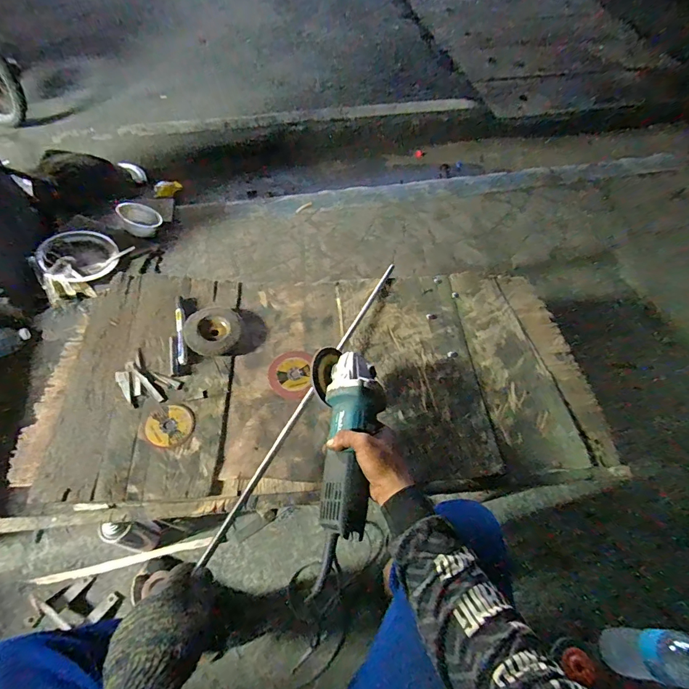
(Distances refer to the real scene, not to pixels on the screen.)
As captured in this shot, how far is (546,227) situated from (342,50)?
1538 mm

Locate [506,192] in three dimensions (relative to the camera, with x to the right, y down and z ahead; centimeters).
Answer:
(60.3, -56.3, 148.7)

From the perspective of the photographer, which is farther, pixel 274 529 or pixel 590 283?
pixel 590 283

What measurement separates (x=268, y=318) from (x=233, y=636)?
65.2cm

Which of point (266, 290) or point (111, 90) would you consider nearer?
point (266, 290)

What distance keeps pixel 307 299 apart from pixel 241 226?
2.364 ft

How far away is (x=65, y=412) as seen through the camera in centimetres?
61.7

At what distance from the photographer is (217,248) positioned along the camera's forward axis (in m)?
1.358

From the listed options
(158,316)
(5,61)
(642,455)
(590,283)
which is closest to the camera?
(642,455)

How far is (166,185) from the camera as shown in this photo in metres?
1.779

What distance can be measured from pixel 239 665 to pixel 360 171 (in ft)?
6.334

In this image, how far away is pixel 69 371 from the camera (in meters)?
0.651

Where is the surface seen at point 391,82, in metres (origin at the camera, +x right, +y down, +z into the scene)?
(0.251, -1.406, 2.167)

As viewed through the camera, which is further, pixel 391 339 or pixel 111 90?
pixel 111 90

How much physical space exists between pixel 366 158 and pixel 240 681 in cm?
200.0

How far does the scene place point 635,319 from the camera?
121.1cm

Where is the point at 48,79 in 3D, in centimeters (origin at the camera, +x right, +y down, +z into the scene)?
(-124.6, -111.9, 171.4)

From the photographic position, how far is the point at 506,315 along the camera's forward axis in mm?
794

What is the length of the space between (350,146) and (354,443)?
1.826 m

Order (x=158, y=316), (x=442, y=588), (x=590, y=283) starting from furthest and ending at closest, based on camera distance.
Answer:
(x=590, y=283) → (x=158, y=316) → (x=442, y=588)

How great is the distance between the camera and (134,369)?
668mm

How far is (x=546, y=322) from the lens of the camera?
78.5cm

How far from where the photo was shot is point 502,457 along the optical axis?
0.652m
